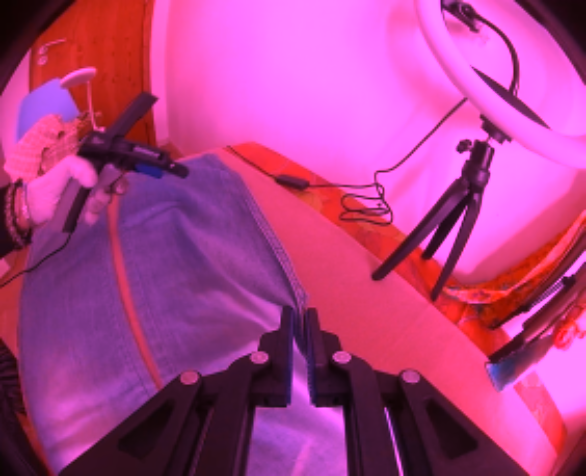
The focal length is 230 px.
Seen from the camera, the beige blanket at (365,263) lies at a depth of 28.3cm.
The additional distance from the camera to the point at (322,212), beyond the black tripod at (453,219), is 13.6cm.
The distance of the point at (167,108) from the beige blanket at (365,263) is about 157.3cm.
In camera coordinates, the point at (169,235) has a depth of 27.1cm.
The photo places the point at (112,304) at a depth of 18.9cm.
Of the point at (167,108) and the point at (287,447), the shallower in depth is the point at (287,447).
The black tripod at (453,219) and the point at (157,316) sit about 34.3cm from each other.
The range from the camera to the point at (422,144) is 24.6cm.
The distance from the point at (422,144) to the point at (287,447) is 37.5cm.
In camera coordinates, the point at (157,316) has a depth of 19.8cm.
